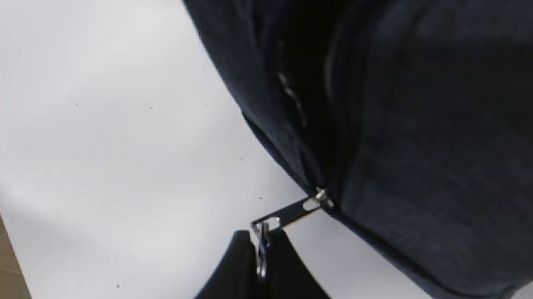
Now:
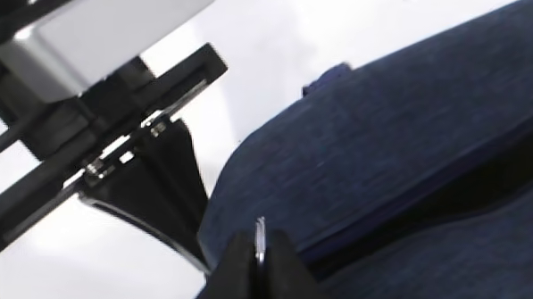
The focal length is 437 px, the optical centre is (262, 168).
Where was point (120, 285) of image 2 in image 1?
[144, 198]
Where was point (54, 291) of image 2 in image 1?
[70, 223]
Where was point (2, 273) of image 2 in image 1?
[9, 216]
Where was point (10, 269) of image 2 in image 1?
[16, 209]
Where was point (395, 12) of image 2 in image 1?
out of view
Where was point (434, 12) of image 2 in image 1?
out of view
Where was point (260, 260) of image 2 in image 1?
on the gripper
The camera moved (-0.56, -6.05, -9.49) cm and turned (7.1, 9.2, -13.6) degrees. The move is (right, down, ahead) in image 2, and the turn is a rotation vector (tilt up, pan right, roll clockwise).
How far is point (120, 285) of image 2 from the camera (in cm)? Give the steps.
In image 1: (144, 198)
Lens distortion: small
Without the rotation = (144, 198) rotated by (-7.1, -9.2, 13.6) degrees = (52, 217)
Parallax in x = 52 - 120 = -68 px
Pixels from centre = 52 - 262 = -210 px
Depth = (focal length * move right - pixels from centre * move ahead) / parallax = (437 * (-0.56) - (-210) * (-9.49)) / (-68) = (-244.72 - 1992.9) / (-68) = -2237.62 / (-68) = 32.9 cm
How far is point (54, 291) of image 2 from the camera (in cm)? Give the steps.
In image 1: (70, 223)
Lens distortion: small
Without the rotation = (70, 223) rotated by (-7.1, -9.2, 13.6) degrees = (-40, 225)
Parallax in x = -40 - 54 = -94 px
Pixels from centre = -40 - 262 = -302 px
Depth = (focal length * move right - pixels from centre * move ahead) / parallax = (437 * (-0.56) - (-302) * (-9.49)) / (-94) = (-244.72 - 2865.98) / (-94) = -3110.7 / (-94) = 33.1 cm
